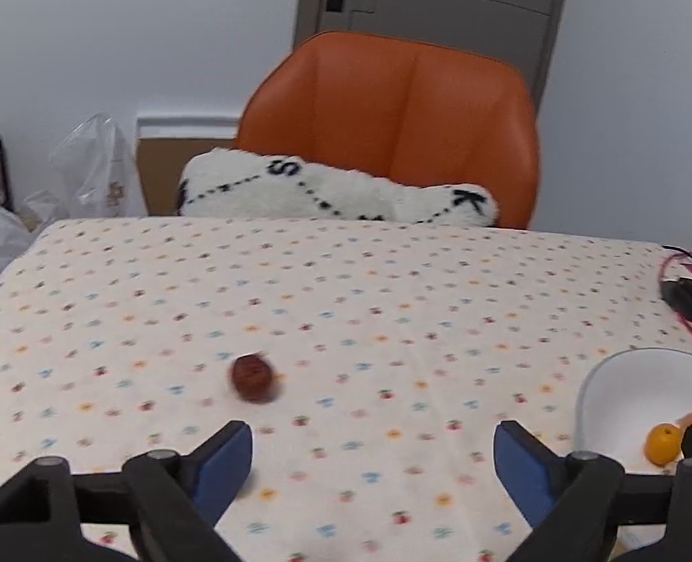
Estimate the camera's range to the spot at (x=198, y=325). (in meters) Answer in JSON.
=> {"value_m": 0.34}
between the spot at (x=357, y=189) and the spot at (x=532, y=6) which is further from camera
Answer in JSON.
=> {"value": "spot at (x=532, y=6)"}
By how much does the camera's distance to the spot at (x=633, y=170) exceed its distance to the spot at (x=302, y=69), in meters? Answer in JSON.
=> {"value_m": 0.45}
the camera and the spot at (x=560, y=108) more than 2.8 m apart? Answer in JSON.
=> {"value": false}
